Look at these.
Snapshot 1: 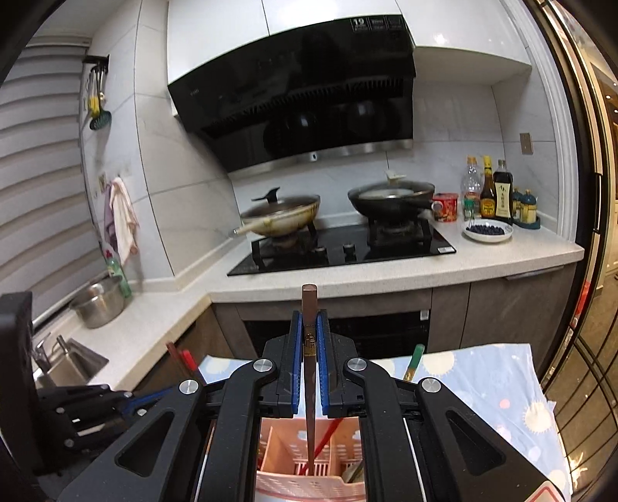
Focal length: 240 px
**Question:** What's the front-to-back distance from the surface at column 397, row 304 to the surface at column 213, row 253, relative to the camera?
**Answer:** Something like 354 mm.

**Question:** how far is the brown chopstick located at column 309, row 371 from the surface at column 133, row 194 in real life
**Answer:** roughly 885 mm

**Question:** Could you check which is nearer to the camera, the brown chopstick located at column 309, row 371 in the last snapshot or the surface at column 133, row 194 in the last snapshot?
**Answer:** The brown chopstick located at column 309, row 371 in the last snapshot is the nearer one.

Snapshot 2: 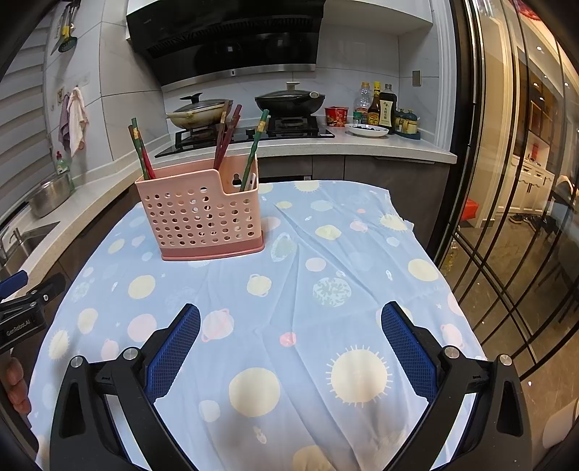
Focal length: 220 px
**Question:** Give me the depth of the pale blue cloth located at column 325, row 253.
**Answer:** That's 353 mm.

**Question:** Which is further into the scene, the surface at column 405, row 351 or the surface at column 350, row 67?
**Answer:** Looks like the surface at column 350, row 67.

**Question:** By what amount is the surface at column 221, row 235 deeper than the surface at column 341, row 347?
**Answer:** The surface at column 221, row 235 sits 110 mm further back.

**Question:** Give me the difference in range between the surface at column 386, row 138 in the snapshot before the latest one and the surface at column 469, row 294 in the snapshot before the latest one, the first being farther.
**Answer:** Looks like 329 mm.

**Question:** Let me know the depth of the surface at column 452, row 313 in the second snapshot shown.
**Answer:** The camera is 243 mm from the surface at column 452, row 313 in the second snapshot shown.

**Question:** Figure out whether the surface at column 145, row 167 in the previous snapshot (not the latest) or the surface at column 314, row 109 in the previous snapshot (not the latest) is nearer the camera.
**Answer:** It looks like the surface at column 145, row 167 in the previous snapshot (not the latest) is nearer.

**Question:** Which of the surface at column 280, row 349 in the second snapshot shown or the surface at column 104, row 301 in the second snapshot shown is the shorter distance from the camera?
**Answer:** The surface at column 280, row 349 in the second snapshot shown, by the look of it.

